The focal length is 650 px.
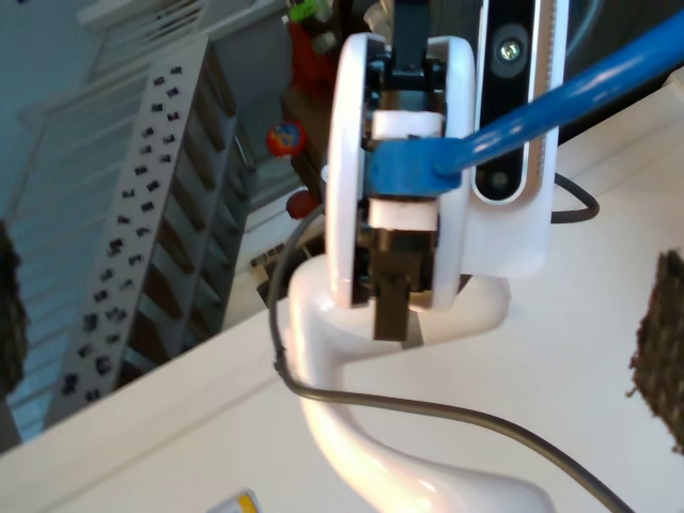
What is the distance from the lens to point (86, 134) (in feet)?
12.816

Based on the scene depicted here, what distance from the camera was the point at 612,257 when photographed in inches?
65.44

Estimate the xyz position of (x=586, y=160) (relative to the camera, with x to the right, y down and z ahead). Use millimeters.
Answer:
(660, -261, 1829)

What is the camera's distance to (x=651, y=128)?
1.867 m

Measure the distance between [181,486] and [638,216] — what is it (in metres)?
1.343

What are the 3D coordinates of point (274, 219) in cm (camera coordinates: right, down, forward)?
(-60.4, -27.7, 518.8)

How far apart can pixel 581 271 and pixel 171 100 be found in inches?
109.83

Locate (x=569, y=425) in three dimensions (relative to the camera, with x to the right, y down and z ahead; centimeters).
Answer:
(50.3, 39.4, 150.4)

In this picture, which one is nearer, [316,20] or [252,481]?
[252,481]

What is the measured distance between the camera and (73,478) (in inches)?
64.14

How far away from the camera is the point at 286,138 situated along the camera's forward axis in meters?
4.157

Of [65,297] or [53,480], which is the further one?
[65,297]

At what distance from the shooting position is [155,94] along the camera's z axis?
3.750 m

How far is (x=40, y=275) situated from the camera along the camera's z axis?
3972mm

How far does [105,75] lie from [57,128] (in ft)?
1.434

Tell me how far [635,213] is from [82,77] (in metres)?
3.308

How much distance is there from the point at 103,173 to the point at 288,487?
9.562 feet

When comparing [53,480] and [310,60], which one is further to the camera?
[310,60]

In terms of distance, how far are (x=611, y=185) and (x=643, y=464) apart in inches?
29.03

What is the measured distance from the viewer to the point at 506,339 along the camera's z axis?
1.614m

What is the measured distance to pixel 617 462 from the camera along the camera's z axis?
1445 mm
